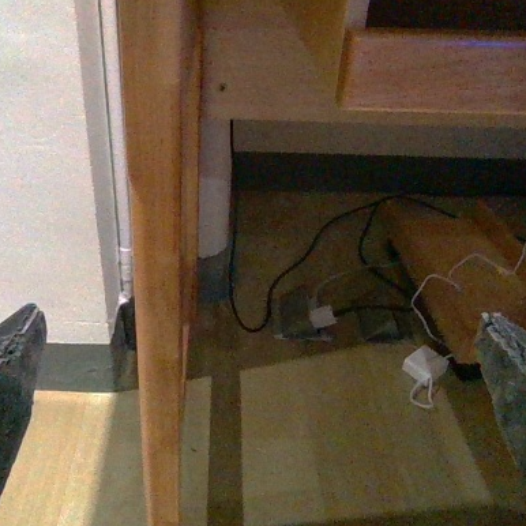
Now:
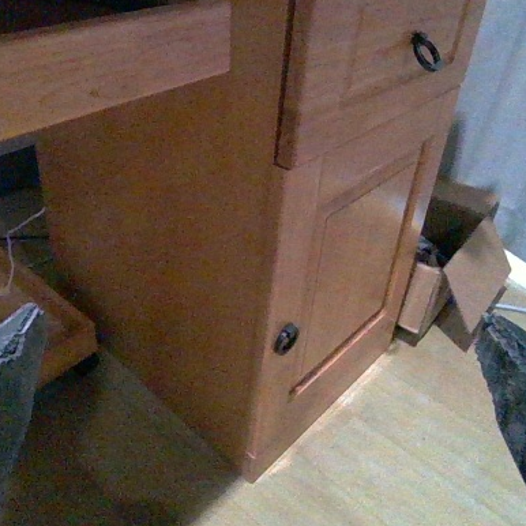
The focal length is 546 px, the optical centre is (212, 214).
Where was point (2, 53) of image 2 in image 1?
moved
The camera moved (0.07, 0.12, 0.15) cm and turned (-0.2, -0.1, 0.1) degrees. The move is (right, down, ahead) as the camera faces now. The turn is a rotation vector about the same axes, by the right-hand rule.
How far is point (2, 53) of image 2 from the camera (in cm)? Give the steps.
In image 1: it moved, so can't triangulate
Estimated depth ≈ 27.7 cm
